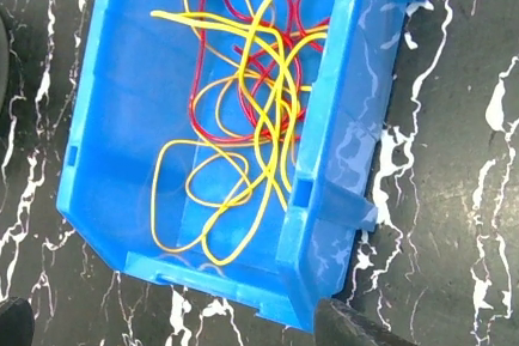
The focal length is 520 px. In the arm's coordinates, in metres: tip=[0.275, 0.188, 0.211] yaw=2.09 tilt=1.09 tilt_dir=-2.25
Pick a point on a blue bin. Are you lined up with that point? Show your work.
Blue bin: pixel (289, 271)
Spot straight below the gripper: (365, 301)
Offset right in the picture ≈ 0.000 m
Offset up in the picture ≈ 0.014 m
Picture right, in the arm's axes = (cos(yaw), sin(yaw)) = (cos(2.09), sin(2.09)) = (-0.496, 0.868)
Picture up, in the arm's axes = (-sin(yaw), cos(yaw)) = (-0.868, -0.496)
Move = offset right × picture right + offset up × picture up = 0.000 × (-0.496, 0.868) + 0.014 × (-0.868, -0.496) = (-0.012, -0.007) m
New position = tip + move = (0.275, 0.188) + (-0.012, -0.007) = (0.263, 0.181) m
Distance to move = √((-0.012)² + (-0.007)²) = 0.014 m
Lined up (within 0.02 m)? 0.014 < 0.02, so yes
